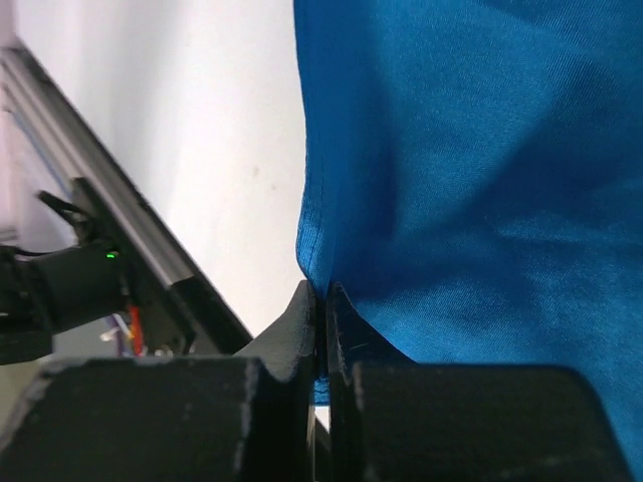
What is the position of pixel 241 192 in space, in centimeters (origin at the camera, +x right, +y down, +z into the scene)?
(-4.8, -2.9, 22.3)

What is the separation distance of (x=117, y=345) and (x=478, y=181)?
1.325 ft

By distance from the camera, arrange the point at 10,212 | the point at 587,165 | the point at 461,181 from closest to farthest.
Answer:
the point at 587,165 < the point at 461,181 < the point at 10,212

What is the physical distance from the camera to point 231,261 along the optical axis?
0.246 metres

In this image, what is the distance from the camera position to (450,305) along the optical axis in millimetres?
147

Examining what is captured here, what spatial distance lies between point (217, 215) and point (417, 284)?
0.141 metres

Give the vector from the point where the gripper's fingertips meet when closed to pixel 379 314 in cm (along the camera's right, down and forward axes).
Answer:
(2.3, 1.3, 1.4)

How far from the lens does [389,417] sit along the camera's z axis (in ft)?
0.102

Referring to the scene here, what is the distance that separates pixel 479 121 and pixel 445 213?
0.108 ft

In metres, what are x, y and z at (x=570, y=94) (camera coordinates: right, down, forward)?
(0.068, -0.042, 0.109)

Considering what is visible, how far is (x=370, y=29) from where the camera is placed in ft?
0.458

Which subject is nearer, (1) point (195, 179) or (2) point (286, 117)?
(2) point (286, 117)

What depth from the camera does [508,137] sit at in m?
0.123

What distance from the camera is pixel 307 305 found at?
0.113 meters

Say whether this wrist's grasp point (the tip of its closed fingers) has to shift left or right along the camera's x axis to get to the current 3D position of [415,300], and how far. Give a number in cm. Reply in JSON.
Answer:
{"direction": "right", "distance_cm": 3.6}

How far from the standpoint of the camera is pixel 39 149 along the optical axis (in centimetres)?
42.5

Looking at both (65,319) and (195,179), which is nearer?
(195,179)

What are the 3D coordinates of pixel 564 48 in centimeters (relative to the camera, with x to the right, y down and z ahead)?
(6.6, -5.4, 10.7)

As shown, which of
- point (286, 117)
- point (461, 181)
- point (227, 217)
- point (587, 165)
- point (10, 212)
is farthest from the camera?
point (10, 212)

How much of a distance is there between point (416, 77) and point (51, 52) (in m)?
0.365

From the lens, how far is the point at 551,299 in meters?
0.124

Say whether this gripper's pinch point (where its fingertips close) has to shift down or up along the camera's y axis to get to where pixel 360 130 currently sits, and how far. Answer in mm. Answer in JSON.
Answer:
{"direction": "up", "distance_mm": 60}

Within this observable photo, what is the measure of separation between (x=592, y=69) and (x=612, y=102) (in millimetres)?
10

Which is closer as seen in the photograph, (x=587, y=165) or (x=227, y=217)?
(x=587, y=165)

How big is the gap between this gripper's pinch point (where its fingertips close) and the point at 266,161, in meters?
0.086

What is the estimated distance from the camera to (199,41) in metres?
0.215

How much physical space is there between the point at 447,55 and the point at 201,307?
0.789ft
